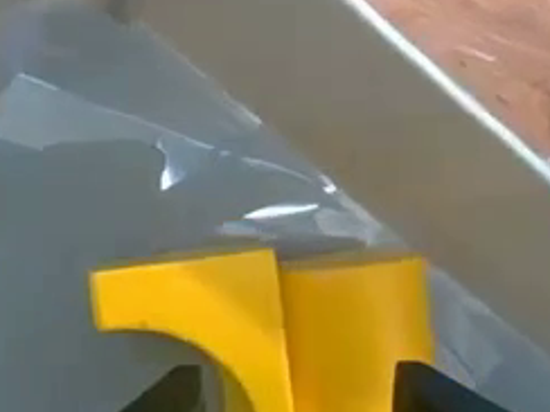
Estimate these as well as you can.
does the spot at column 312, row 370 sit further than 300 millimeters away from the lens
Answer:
No
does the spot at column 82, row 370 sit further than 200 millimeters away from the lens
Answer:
No
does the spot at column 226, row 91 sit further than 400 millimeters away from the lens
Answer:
No
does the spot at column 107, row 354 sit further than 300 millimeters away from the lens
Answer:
No
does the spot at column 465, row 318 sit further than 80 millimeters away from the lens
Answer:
Yes
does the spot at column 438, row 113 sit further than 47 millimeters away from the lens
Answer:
Yes
